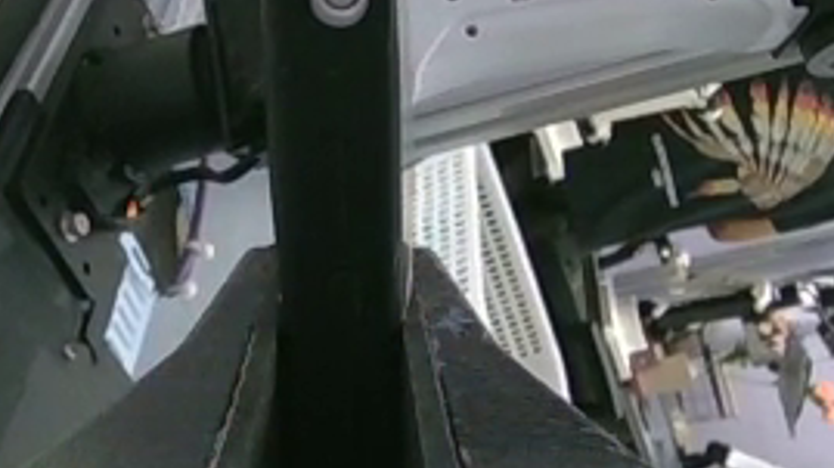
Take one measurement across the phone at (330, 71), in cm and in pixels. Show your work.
True span ≈ 1.3 cm
Endpoints: (266, 74), (402, 69)
Span in the image = √((402 − 266)² + (74 − 69)²) = 136 px
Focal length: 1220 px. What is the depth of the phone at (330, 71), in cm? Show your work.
Depth = focal length × true span ÷ span in the image = 1220 × 1.3 ÷ 136 = 11.7 cm
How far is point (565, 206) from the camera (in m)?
2.273
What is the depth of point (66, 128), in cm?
55.6
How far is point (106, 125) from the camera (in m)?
0.571
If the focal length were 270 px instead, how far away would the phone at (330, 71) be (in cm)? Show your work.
Depth = focal length × true span ÷ span in the image = 270 × 1.3 ÷ 136 = 2.6 cm
